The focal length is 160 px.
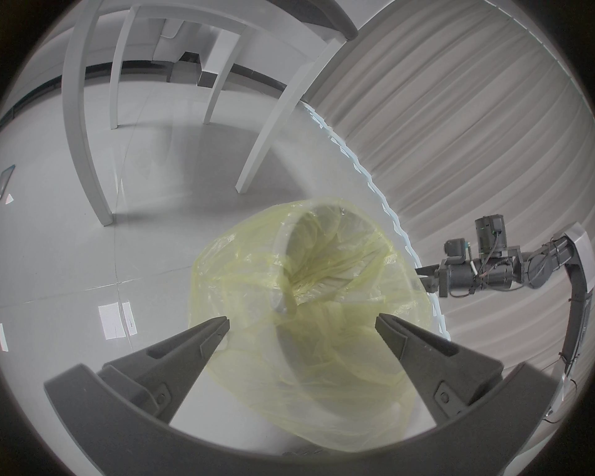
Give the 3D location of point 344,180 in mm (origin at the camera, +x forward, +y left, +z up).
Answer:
(947, -288, 357)

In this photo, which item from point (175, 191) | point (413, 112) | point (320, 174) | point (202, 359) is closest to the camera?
point (202, 359)

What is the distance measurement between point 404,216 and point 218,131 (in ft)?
4.402

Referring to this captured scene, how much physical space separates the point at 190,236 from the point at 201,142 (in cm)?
34.9

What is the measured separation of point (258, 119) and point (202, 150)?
1.597 ft

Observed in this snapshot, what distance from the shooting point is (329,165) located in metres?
0.930

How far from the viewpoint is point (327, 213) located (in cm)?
18.4

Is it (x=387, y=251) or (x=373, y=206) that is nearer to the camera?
(x=387, y=251)

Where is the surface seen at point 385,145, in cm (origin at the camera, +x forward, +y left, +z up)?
(111.6, -71.9, 76.2)

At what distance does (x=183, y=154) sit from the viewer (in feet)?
1.246

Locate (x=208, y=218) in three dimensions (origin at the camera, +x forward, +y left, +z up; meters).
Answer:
(0.345, 0.206, 0.046)

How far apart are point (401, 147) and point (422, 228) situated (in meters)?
0.673

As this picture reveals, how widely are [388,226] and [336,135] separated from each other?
1030mm

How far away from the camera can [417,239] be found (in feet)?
3.535

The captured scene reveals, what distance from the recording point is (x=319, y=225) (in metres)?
0.179

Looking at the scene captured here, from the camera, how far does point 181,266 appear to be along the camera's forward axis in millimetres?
266

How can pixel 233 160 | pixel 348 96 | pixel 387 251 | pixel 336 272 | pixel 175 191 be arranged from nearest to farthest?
pixel 387 251
pixel 336 272
pixel 175 191
pixel 233 160
pixel 348 96

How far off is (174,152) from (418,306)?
65.7 centimetres

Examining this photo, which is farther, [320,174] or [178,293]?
[320,174]

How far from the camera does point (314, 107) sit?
1518 mm

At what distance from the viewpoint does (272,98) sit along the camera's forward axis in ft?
3.652

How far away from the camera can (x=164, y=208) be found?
290mm

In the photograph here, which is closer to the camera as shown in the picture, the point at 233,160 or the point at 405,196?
the point at 233,160
